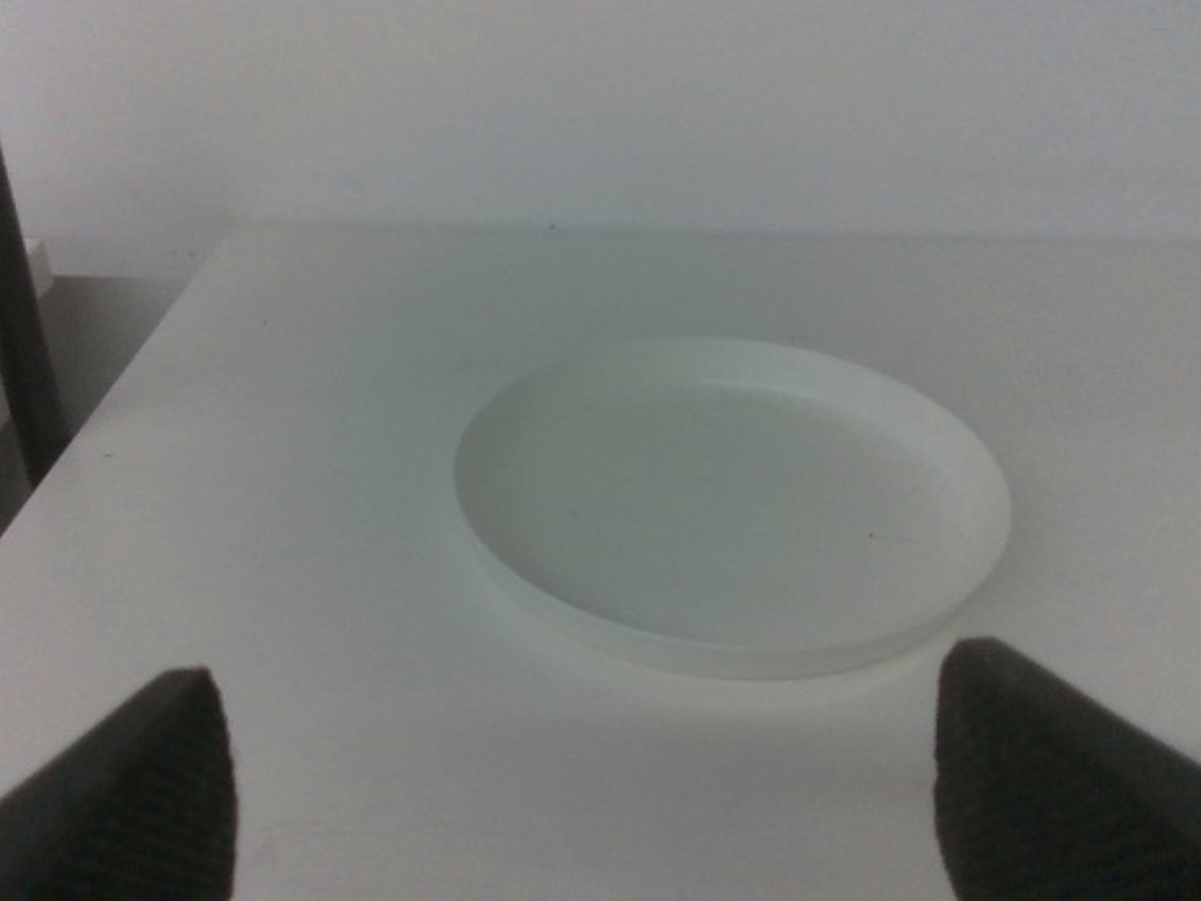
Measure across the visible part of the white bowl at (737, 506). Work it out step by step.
Actual size ~ 18.0 cm
Edge pixels: (463, 508), (1009, 508)
Size in the image = 1009 - 463 = 546 px
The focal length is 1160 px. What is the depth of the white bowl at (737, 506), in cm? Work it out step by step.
Depth = focal length * actual size / size in the image = 1160 * 18.0 / 546 = 38.2 cm
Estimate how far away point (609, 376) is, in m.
0.464
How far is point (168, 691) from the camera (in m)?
0.107
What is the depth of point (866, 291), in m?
0.563
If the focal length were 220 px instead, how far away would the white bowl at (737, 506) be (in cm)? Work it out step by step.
Depth = focal length * actual size / size in the image = 220 * 18.0 / 546 = 7.3 cm
